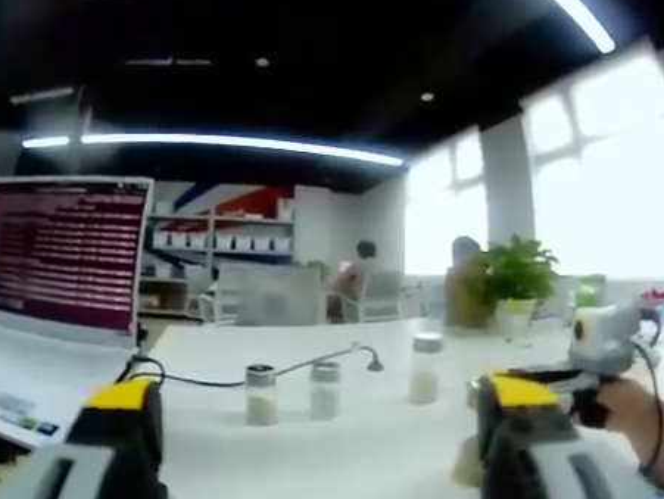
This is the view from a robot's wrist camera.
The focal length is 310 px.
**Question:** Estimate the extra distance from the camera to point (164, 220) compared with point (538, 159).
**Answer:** 232 centimetres

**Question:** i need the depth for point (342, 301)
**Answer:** 312 centimetres

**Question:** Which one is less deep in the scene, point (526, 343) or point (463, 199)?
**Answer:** point (526, 343)

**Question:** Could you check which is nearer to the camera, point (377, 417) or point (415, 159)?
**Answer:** point (377, 417)

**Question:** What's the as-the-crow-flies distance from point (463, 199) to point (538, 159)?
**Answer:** 119 centimetres

